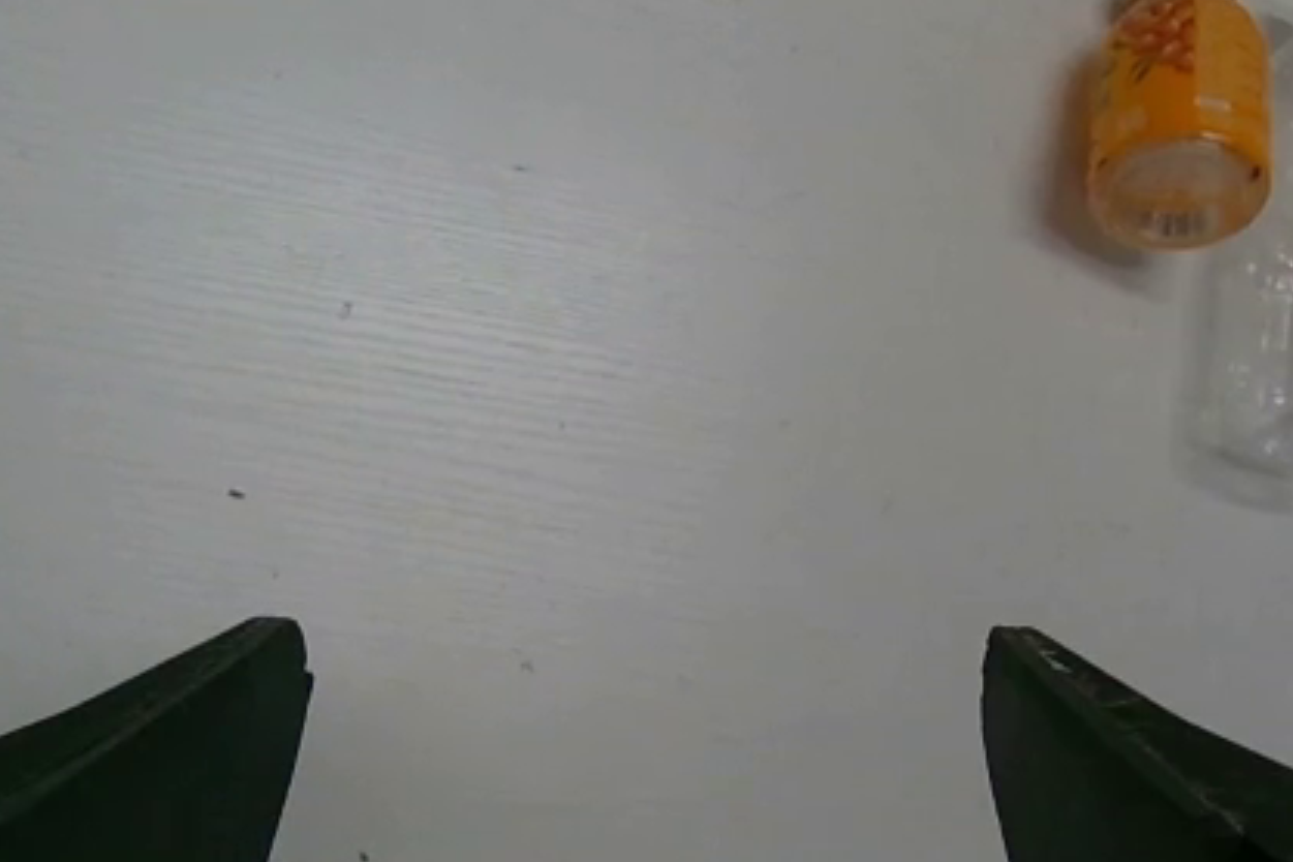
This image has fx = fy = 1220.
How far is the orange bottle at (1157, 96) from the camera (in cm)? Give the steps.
True size ≈ 5.8 cm
Opposite edges: (1096, 96), (1266, 96)
Size in the image = 1266 - 1096 = 170 px
Distance = focal length * true size / size in the image = 1220 * 5.8 / 170 = 41.6 cm
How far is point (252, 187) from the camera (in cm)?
36.6
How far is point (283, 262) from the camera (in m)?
0.37
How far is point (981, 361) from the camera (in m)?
0.46
